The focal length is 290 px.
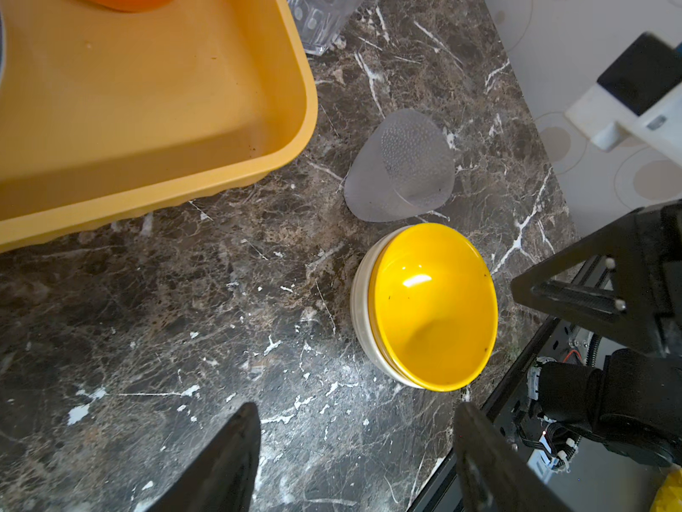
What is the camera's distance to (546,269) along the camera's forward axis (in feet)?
0.578

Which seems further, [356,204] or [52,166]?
[356,204]

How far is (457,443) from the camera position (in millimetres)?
90

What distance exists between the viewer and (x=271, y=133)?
0.234 metres

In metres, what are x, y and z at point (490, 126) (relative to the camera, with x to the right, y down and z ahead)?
(0.209, -0.168, 0.388)

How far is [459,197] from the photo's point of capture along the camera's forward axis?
340 mm

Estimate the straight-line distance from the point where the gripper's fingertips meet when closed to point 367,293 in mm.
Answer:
104

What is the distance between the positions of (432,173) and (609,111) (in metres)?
0.103

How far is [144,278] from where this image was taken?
19.6 centimetres

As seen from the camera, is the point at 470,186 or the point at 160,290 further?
the point at 470,186

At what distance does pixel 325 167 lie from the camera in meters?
0.266

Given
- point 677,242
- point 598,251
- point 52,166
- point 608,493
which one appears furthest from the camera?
point 608,493

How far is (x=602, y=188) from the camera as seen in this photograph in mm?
459

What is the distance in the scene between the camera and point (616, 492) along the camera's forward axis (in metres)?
0.396

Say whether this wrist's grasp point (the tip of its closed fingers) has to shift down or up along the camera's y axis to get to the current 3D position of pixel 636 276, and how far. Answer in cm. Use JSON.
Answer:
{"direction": "up", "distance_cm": 4.1}

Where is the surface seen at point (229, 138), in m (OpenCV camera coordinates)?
(-0.086, -0.086, 0.230)

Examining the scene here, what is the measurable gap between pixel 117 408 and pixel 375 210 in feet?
0.691

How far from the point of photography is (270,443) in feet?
0.704

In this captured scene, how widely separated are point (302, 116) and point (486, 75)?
0.356 meters

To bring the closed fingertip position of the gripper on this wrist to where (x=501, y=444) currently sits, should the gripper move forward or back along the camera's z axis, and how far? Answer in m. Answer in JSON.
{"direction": "back", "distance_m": 0.023}

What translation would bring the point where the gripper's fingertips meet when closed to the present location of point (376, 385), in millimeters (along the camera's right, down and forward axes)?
(28, 58, 164)

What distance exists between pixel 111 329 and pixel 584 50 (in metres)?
0.646

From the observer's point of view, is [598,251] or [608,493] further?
[608,493]

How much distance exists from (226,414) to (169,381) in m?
0.043

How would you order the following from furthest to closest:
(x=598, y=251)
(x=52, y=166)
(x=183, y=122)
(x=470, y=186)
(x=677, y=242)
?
(x=470, y=186) > (x=183, y=122) > (x=52, y=166) > (x=598, y=251) > (x=677, y=242)

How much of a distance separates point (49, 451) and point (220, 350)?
0.308 feet

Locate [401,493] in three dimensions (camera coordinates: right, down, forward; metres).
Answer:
(0.055, 0.198, 0.254)
